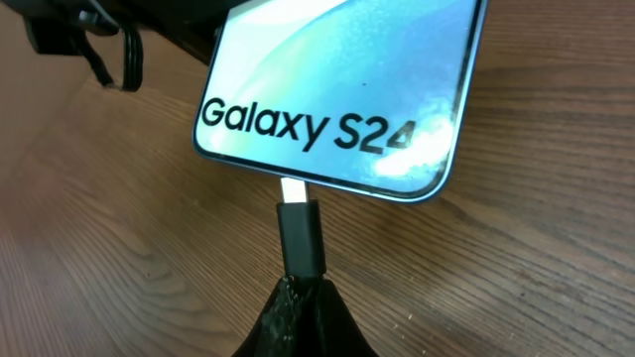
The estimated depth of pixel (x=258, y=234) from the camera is 0.277 m.
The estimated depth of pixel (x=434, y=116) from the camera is 0.073 m.
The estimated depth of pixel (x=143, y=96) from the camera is 0.487 m.
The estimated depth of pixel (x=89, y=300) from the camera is 0.339 m.
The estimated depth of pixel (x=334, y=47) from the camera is 0.085 m.
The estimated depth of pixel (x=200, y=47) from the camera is 0.125 m.
